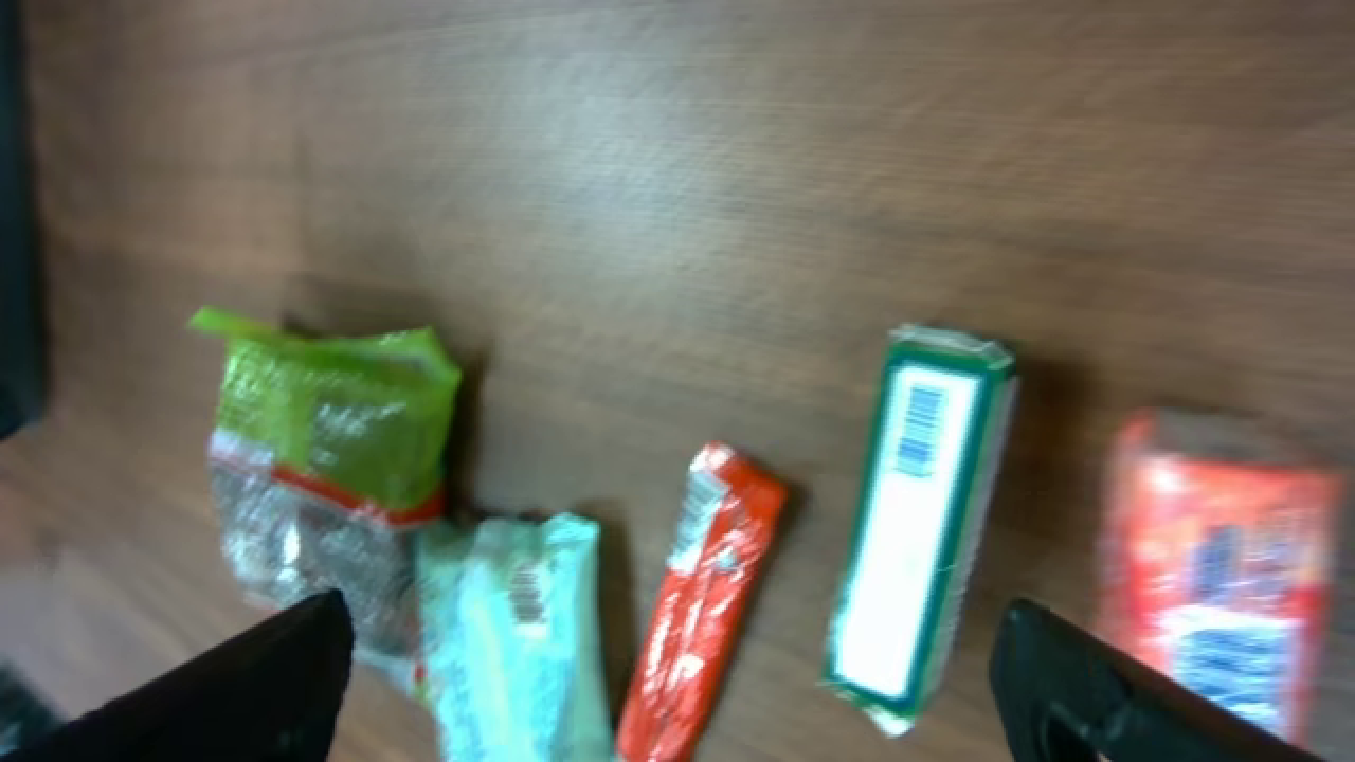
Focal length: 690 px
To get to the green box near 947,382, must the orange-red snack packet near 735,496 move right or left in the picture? right
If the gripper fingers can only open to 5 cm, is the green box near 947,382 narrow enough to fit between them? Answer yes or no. yes
